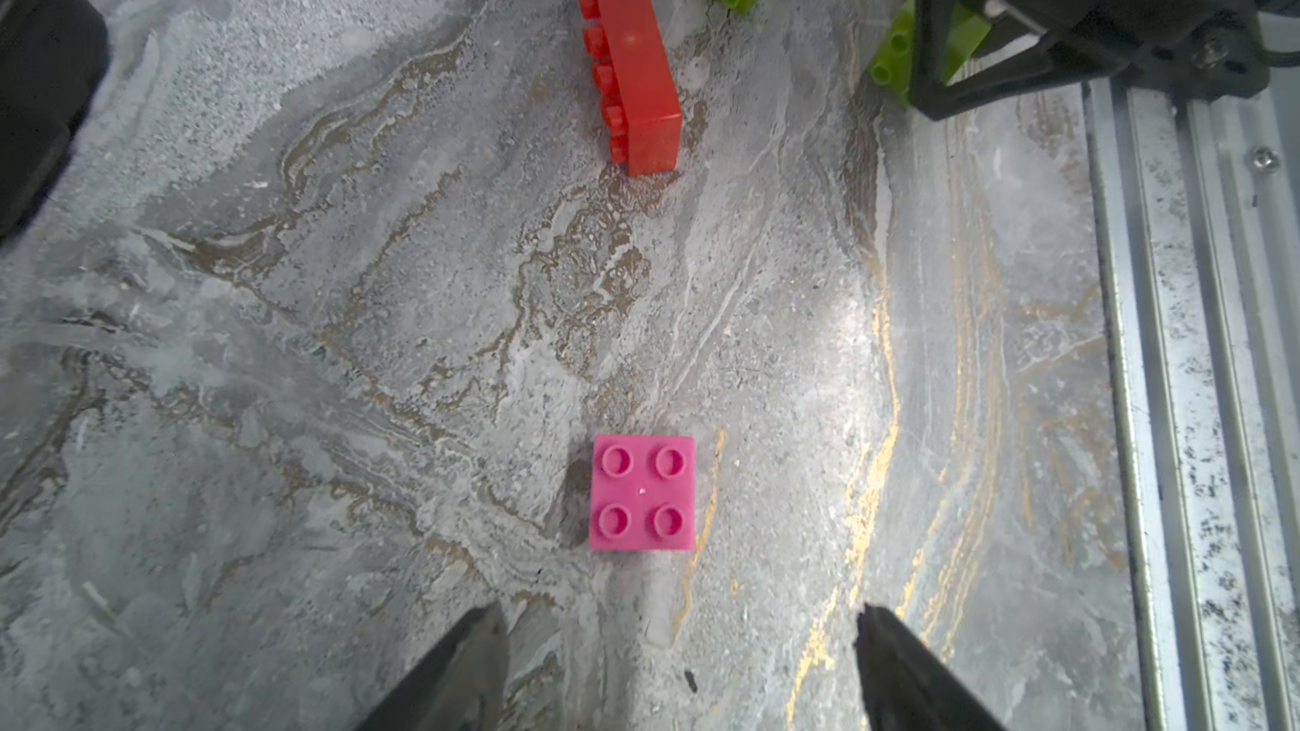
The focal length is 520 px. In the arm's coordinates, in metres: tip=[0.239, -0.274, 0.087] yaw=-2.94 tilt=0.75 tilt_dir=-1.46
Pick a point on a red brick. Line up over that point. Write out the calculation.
Red brick: at (636, 59)
Going straight down, the gripper lands at: (663, 582)
Gap right in the image ≈ -0.011 m
Gap up in the image ≈ 0.157 m
Image right, in the arm's axes = (cos(yaw), sin(yaw)) = (cos(-2.94), sin(-2.94)) = (-0.980, -0.200)
Image up, in the arm's axes = (-sin(yaw), cos(yaw)) = (0.200, -0.980)
Move = gap right × image right + gap up × image up = -0.011 × (-0.980, -0.200) + 0.157 × (0.200, -0.980) = (0.042, -0.152) m
Goal = tip + move = (0.239, -0.274) + (0.042, -0.152) = (0.281, -0.426) m
Distance to move = √(0.042² + (-0.152)²) = 0.158 m
Lined up already (within 0.02 m)? 0.158 ≥ 0.02, so no
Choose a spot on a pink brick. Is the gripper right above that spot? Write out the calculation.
Pink brick: at (644, 495)
Going straight down, the gripper lands at: (663, 582)
Gap right in the image ≈ -0.007 m
Gap up in the image ≈ 0.025 m
Image right, in the arm's axes = (cos(yaw), sin(yaw)) = (cos(-2.94), sin(-2.94)) = (-0.980, -0.200)
Image up, in the arm's axes = (-sin(yaw), cos(yaw)) = (0.200, -0.980)
Move = gap right × image right + gap up × image up = -0.007 × (-0.980, -0.200) + 0.025 × (0.200, -0.980) = (0.012, -0.023) m
Goal = tip + move = (0.239, -0.274) + (0.012, -0.023) = (0.251, -0.297) m
Distance to move = √(0.012² + (-0.023)²) = 0.026 m
Lined up (within 0.02 m)? 0.026 ≥ 0.02, so no
